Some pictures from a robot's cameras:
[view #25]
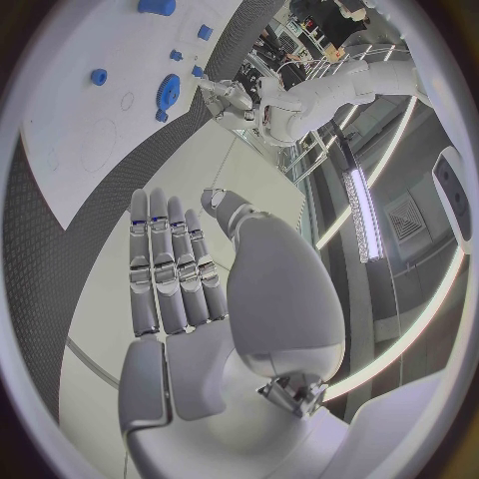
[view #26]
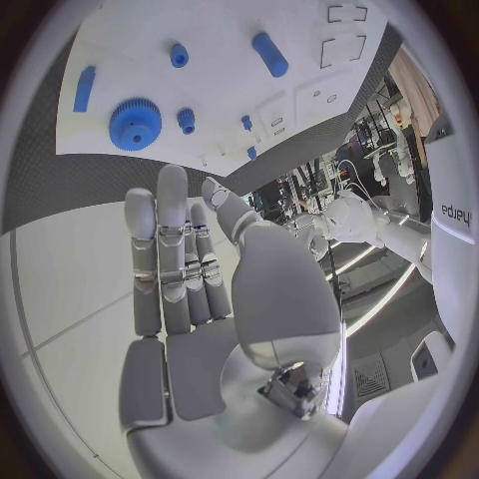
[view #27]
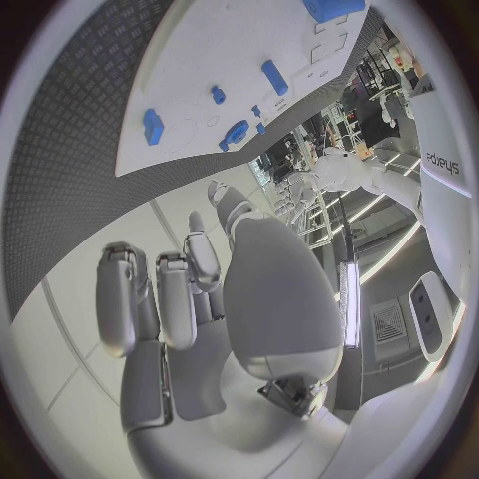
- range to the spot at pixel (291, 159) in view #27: 169 cm
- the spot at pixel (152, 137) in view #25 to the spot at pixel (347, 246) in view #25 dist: 268 cm
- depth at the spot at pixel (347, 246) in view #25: 184 cm
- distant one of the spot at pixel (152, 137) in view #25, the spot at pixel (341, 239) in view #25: the spot at pixel (341, 239) in view #25
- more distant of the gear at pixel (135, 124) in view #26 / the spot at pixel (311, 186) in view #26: the spot at pixel (311, 186) in view #26
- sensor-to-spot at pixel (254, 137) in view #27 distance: 42 cm
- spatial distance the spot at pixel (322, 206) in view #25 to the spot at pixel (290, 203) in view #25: 165 cm
